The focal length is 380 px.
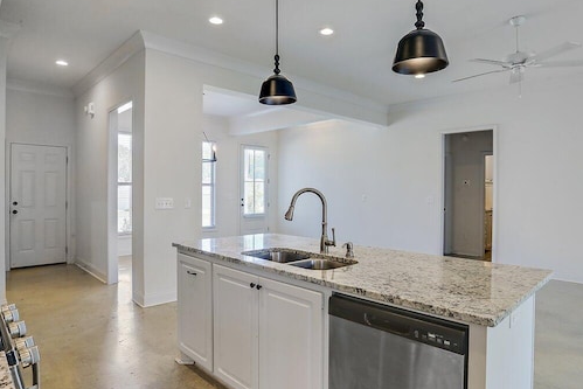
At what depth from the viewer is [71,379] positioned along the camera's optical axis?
2484mm

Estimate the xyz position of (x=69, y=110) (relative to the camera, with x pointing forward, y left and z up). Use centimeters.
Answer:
(620, 362, 137)

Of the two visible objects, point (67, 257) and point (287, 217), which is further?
point (67, 257)

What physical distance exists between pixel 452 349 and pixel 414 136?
589 cm

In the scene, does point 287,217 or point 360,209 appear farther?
point 360,209

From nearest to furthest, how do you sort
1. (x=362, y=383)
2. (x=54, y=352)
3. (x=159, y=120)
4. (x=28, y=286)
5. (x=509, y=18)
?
(x=362, y=383) → (x=54, y=352) → (x=509, y=18) → (x=159, y=120) → (x=28, y=286)

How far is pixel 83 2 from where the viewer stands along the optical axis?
322 centimetres

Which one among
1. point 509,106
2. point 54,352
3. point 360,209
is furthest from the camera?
point 360,209

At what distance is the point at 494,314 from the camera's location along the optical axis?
1.18 m

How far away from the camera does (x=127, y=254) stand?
716 centimetres

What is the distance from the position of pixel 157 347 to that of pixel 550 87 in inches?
230

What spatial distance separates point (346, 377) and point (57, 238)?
19.8ft

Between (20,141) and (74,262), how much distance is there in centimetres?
202

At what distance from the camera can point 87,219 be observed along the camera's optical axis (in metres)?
5.61

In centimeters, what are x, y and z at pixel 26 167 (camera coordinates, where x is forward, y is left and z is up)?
(582, 405, 41)

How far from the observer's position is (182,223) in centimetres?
419

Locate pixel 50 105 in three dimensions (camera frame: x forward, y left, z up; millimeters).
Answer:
(6016, 3803, 1404)

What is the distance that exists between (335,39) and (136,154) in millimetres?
2444

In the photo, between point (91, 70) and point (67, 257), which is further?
point (67, 257)

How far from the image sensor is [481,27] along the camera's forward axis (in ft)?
11.7

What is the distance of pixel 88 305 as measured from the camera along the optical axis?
13.1ft

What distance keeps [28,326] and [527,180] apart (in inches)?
247

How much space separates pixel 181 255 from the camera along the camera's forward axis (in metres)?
2.66
